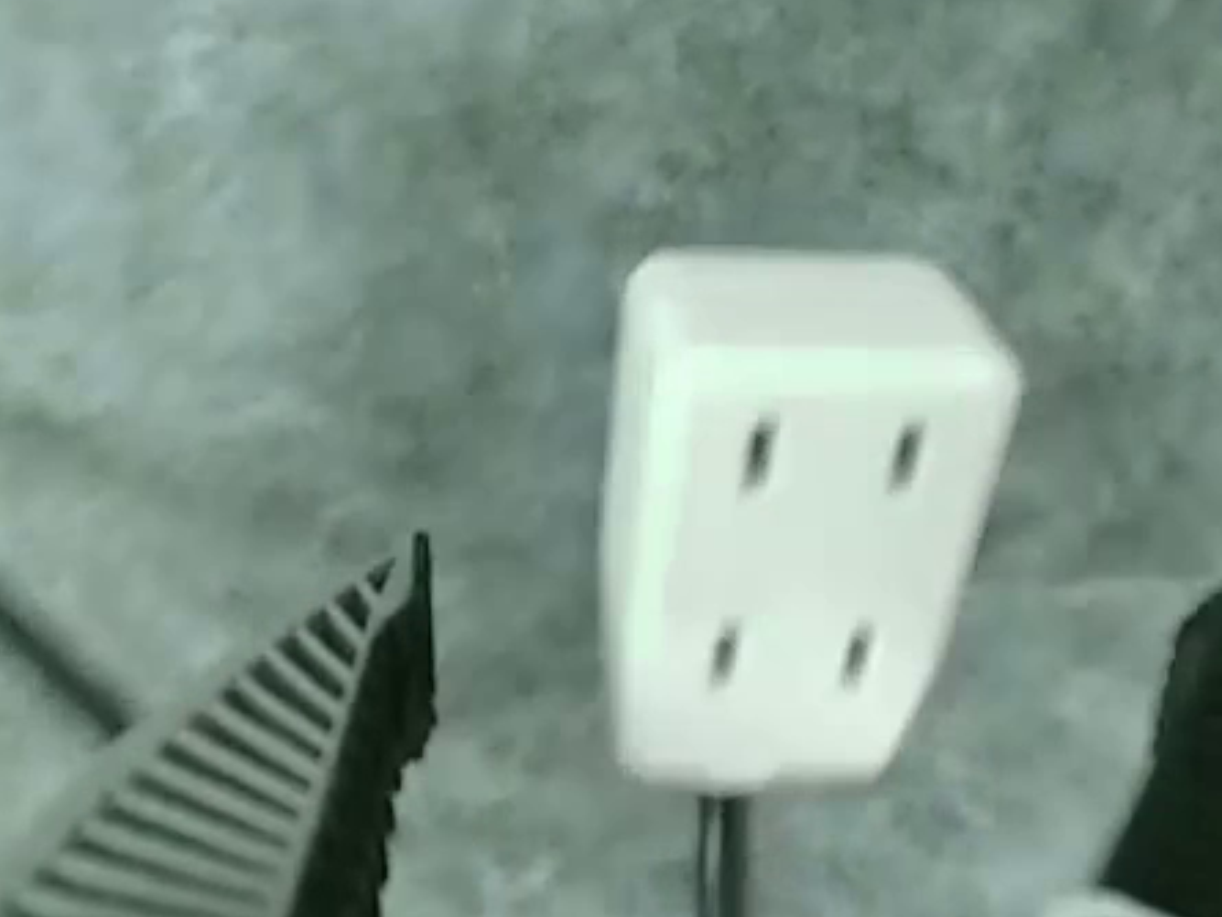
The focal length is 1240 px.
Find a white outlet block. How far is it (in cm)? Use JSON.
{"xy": [814, 404], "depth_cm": 9.6}
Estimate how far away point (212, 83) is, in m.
0.11
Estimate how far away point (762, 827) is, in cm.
14.2
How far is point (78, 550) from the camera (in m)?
0.12
